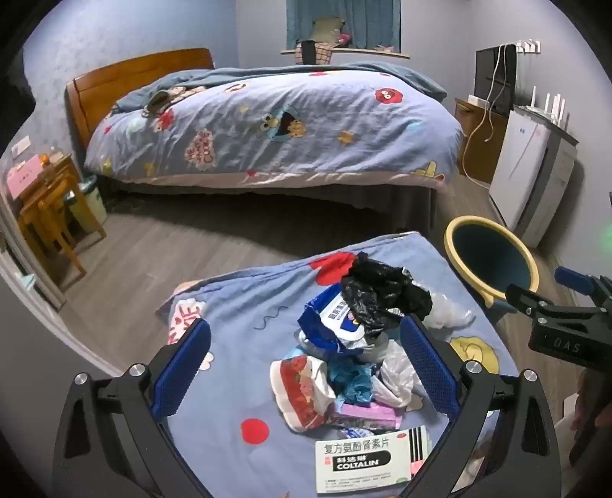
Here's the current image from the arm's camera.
What's the distance to the spot at (231, 63) from the camera position (centimetres)? Leave out the unit.
Answer: 234.6
Which is more close to camera, the spot at (161, 235) or the spot at (258, 296)?
Answer: spot at (258, 296)
What's the z-distance of the spot at (287, 52) from the camera (centimetres)? Leave out the unit.
Answer: 226.5
In the actual world, the spot at (258, 296) is how far from the spot at (161, 235) (centimetres)? Leave out the unit.
Answer: 78.4
How far from the spot at (332, 351) is the spot at (285, 141) (centimetres)? Leave out the unit.
Answer: 59.8
Camera-to-spot at (282, 248) range (centimetres)? Leave out the unit.
Answer: 80.5
